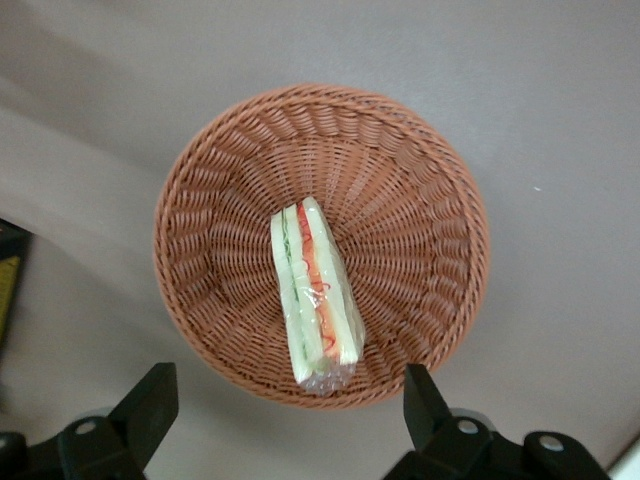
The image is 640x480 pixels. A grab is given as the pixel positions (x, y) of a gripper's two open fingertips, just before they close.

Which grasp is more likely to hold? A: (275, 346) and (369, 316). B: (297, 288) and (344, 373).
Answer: A

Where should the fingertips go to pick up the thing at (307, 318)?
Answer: [[273, 340], [363, 298]]

